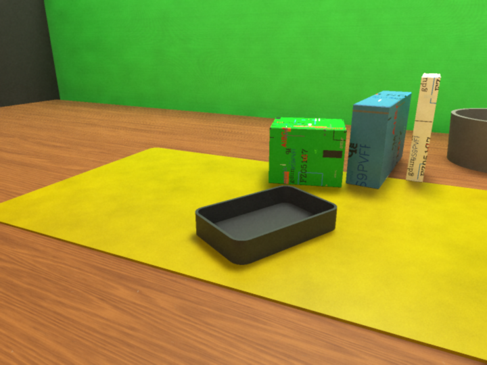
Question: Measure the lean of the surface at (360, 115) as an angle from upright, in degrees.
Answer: 0 deg.

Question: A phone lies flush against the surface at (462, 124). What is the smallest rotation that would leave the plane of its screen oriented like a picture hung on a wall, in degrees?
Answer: 4 deg.

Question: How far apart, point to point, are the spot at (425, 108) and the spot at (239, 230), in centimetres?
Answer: 24.6 cm.

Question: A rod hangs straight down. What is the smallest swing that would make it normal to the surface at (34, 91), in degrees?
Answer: 90 deg.

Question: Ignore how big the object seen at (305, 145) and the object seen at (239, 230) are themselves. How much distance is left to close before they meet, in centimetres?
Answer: 5.5 cm.

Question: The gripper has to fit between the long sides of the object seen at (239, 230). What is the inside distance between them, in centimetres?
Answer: 6.3 cm.

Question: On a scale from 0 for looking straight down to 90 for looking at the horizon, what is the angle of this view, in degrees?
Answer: 70 deg.

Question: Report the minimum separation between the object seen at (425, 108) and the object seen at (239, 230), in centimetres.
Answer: 15.3 cm.

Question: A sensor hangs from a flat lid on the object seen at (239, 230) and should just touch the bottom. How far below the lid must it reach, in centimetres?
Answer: 1.7 cm.

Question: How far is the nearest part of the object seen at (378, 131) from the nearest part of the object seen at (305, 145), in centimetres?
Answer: 0.5 cm.

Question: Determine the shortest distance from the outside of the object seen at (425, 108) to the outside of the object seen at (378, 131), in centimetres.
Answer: 1.5 cm.

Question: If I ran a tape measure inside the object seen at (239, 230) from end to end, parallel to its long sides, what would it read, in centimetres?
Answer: 10.0 cm.

